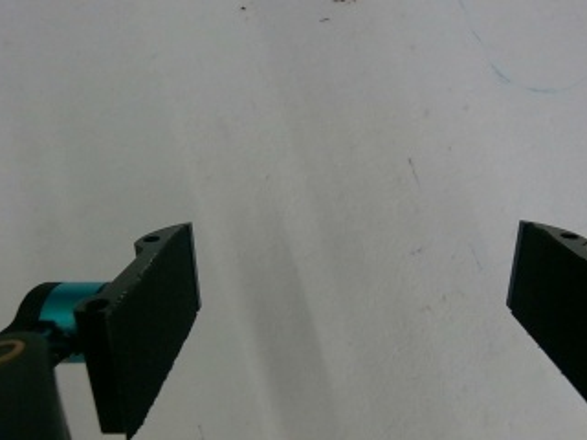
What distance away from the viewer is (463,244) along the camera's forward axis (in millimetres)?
191

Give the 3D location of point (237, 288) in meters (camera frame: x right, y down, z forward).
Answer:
(-0.025, 0.031, 0.182)

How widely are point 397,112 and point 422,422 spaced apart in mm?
148

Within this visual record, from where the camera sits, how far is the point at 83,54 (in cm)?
19.2

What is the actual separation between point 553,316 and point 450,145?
0.425ft

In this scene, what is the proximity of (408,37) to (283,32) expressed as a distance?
0.065 m

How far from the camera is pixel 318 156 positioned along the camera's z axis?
193 millimetres

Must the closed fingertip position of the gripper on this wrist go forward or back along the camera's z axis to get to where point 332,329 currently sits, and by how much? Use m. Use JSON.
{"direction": "forward", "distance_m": 0.070}

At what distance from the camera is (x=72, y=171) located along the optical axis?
18.4 centimetres

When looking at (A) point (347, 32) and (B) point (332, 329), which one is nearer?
(B) point (332, 329)

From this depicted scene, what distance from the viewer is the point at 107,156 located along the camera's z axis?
0.186 m

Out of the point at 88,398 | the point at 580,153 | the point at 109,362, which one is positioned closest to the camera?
the point at 109,362

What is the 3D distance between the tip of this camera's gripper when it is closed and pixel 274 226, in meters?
0.078

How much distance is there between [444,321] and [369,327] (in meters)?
0.037

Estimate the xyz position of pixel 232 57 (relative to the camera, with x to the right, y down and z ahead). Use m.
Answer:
(-0.030, -0.080, 0.197)

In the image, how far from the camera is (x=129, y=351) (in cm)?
7.0

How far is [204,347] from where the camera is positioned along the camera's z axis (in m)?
0.177

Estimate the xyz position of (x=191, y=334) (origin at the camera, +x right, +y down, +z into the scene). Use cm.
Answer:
(-4.5, 5.1, 17.8)

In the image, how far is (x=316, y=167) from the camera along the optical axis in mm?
192

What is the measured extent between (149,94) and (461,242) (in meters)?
0.166

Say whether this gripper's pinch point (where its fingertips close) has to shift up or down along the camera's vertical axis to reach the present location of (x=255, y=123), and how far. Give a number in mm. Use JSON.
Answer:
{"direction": "up", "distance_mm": 53}

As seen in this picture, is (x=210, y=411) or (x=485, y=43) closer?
(x=210, y=411)

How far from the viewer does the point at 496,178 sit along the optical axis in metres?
0.197

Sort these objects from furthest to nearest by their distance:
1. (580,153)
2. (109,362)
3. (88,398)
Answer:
1. (580,153)
2. (88,398)
3. (109,362)

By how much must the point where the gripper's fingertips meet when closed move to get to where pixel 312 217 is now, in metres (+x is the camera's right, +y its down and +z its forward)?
(-0.005, -0.008, 0.077)

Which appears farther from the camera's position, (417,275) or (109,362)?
(417,275)
